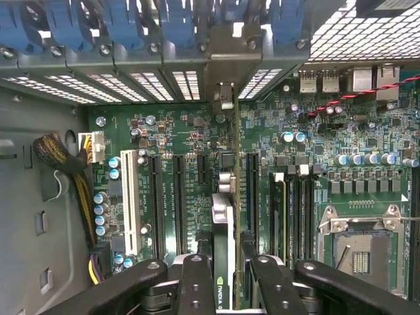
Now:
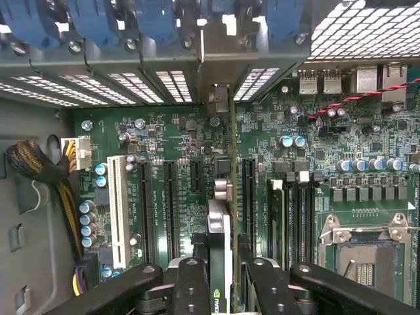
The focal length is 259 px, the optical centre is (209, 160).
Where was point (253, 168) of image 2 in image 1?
[256, 162]
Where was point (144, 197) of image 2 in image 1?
[154, 188]
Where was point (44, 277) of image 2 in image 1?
[63, 261]
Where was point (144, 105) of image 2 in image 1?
[155, 103]
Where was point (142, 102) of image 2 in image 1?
[154, 100]
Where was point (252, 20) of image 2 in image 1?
[260, 27]
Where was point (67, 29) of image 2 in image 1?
[98, 35]
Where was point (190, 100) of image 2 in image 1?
[198, 98]
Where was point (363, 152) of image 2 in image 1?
[359, 147]
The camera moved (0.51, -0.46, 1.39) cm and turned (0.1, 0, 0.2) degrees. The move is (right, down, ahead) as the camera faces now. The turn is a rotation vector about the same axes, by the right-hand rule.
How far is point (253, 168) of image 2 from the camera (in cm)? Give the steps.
Same point in image 1: (256, 162)
Lens distortion: small
Corrected for the turn = (256, 162) rotated by (-0.1, 0, -0.2) degrees = (256, 162)
Shift in y = 162 - 168 = -6 px, too small to triangulate
Depth ≈ 19.9 cm
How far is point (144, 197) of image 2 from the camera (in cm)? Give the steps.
Same point in image 1: (154, 188)
Lens distortion: small
Corrected for the turn = (154, 188) rotated by (-0.1, 0, -0.2) degrees = (154, 189)
Shift in x = 154 - 144 = 10 px
Pixels from centre = 154 - 209 = -55 px
Depth = (focal length · move right - pixels from centre · move ahead) / shift = (259 · 0.51 - (-55) · 1.39) / 10 = (132.09 - (-76.45)) / 10 = 208.54 / 10 = 20.9 cm
